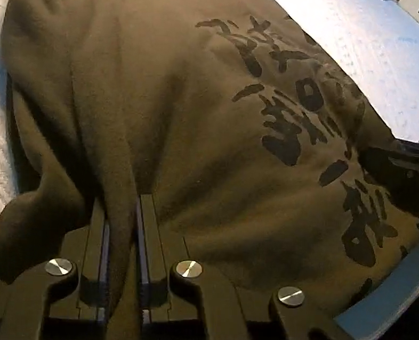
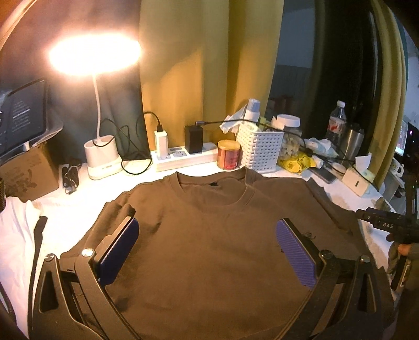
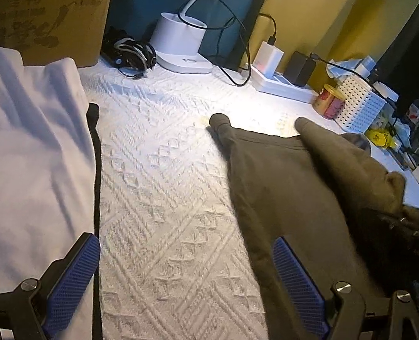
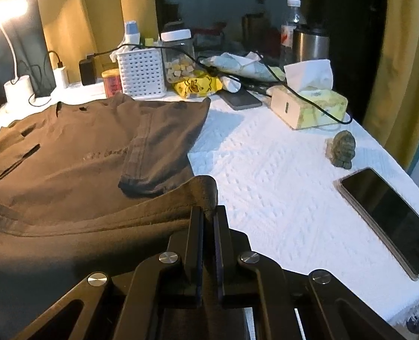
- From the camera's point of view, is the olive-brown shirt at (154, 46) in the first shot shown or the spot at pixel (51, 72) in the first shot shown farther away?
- The olive-brown shirt at (154, 46) in the first shot shown
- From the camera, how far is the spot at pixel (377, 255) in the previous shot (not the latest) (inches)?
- 7.6 inches
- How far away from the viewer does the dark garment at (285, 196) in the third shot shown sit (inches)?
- 8.5 inches
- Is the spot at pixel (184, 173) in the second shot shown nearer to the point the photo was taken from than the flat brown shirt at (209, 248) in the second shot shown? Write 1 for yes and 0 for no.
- 0
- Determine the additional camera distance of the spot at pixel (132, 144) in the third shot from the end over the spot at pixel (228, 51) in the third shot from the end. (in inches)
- 3.0 inches
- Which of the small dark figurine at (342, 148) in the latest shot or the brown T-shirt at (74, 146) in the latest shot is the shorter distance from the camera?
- The small dark figurine
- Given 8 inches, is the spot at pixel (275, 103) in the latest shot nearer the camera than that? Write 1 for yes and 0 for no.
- 0
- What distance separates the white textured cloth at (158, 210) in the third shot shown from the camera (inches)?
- 6.5 inches
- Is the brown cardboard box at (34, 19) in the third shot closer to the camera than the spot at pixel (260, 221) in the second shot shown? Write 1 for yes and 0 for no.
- 1
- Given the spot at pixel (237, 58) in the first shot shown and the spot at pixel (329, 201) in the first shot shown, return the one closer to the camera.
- The spot at pixel (329, 201) in the first shot shown
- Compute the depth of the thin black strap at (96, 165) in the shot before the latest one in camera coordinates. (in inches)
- 6.4 inches
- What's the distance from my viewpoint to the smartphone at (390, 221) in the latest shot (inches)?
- 7.9 inches
